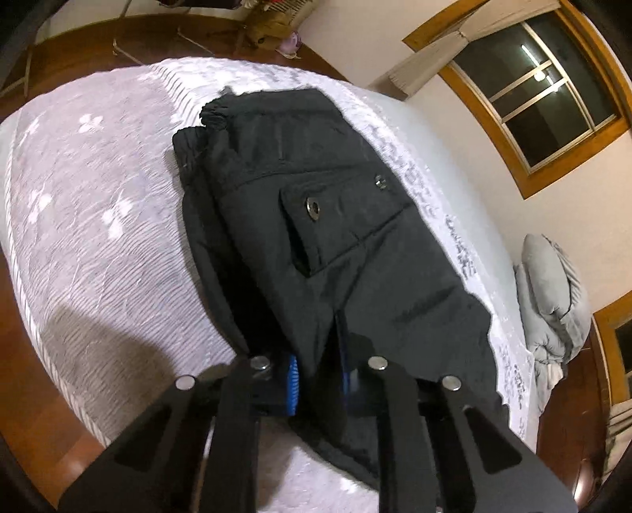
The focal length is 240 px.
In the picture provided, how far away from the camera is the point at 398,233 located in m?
0.171

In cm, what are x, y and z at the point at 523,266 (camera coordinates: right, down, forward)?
(129.6, 1.2, 113.5)

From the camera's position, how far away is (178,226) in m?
0.118

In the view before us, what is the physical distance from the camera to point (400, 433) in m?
0.049

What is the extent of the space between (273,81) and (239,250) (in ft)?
0.890

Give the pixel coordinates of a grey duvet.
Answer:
(553, 292)

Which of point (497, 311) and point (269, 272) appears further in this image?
point (497, 311)

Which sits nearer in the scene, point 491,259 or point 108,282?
point 108,282

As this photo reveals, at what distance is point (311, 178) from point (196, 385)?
11.6 centimetres

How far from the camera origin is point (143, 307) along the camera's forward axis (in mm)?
93

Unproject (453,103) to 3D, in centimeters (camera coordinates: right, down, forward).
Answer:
(109.6, -128.6, 143.8)

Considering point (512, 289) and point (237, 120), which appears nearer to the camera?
point (237, 120)

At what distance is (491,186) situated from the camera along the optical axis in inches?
62.39

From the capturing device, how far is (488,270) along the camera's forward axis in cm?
71.6

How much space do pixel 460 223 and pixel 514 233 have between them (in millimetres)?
1611

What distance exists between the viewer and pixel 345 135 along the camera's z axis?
0.174 metres

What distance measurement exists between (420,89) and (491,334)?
1941 mm

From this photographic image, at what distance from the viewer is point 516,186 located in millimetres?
1500
